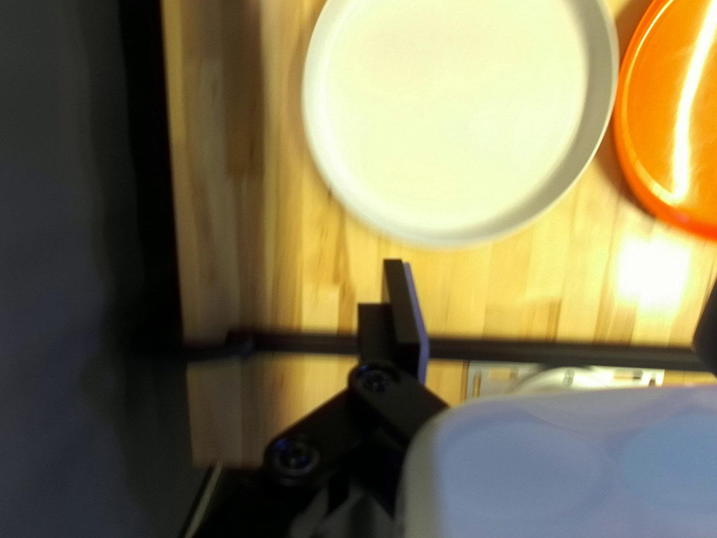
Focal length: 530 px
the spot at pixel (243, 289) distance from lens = 19.9 inches
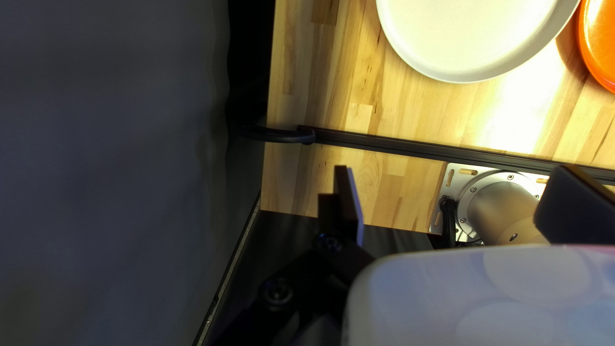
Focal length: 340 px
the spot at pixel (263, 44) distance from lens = 21.7 inches
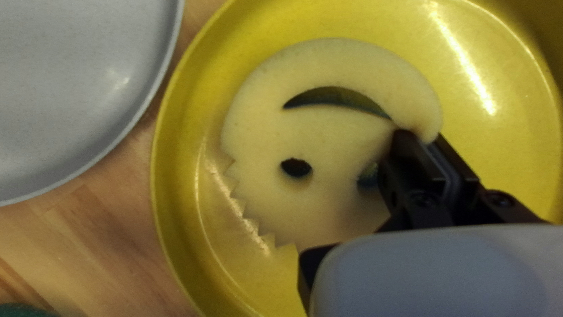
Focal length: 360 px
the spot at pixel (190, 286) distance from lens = 7.6 inches
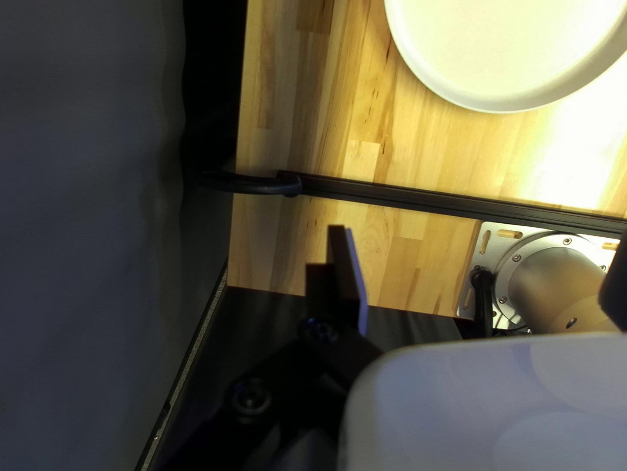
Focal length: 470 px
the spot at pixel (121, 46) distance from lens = 16.5 inches
